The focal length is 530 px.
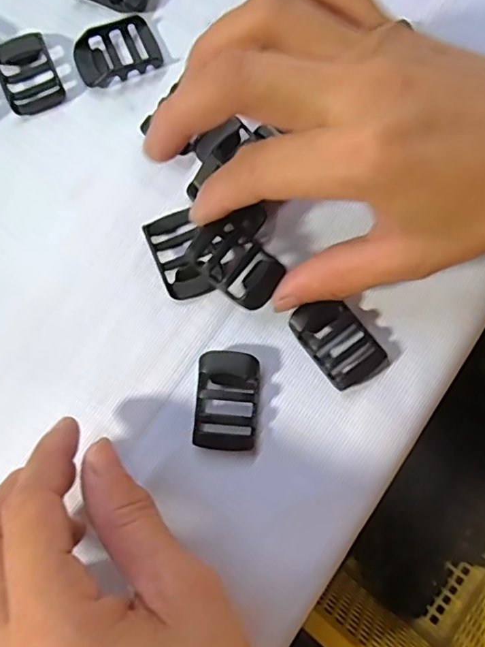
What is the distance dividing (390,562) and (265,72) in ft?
1.11

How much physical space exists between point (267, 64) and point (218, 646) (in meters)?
0.17

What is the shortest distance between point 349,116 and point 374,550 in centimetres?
31.7

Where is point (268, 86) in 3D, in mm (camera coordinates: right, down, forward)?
(8, -72, 158)

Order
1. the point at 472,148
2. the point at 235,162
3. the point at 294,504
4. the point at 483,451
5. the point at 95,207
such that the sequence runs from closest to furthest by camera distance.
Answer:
the point at 472,148 → the point at 235,162 → the point at 294,504 → the point at 95,207 → the point at 483,451

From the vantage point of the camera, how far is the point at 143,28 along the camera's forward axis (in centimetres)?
24.5

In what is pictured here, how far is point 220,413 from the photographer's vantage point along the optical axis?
0.682 feet

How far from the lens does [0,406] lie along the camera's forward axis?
0.735 ft

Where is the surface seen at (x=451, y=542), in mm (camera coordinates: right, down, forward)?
(145, 152, 369)

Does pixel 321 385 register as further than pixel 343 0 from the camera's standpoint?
Yes

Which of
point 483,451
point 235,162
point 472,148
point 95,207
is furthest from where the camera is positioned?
point 483,451

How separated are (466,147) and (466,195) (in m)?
0.01

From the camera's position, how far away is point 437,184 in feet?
0.50

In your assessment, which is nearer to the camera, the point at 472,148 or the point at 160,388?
the point at 472,148

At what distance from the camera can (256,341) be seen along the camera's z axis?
221 mm

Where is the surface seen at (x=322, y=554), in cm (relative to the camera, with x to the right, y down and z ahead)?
(3.0, 8.8, 20.3)

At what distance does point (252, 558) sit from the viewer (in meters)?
0.20

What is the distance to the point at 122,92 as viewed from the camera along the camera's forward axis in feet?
0.80

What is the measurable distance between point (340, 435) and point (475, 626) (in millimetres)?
216

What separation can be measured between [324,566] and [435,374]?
0.09m

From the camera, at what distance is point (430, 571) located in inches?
14.50

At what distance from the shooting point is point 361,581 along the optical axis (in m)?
0.37

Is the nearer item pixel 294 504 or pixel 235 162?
pixel 235 162
